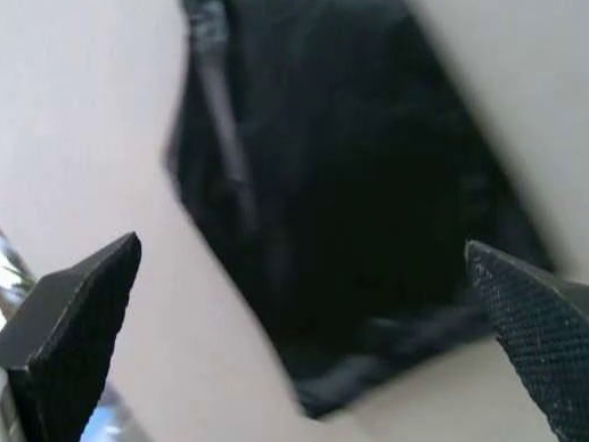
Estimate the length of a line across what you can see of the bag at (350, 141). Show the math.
Real size ≈ 29.3 cm
Opposite edges: (199, 228), (450, 85)
Size in pixels = √((450 - 199)² + (228 - 85)²) = 289 px
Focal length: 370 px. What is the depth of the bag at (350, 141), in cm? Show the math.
Depth = focal length × real size / size in pixels = 370 × 29.3 / 289 = 37.5 cm
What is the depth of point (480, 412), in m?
0.463
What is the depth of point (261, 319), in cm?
47.8
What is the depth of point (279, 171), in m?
0.397
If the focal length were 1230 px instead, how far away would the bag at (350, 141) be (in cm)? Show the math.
Depth = focal length × real size / size in pixels = 1230 × 29.3 / 289 = 124.7 cm
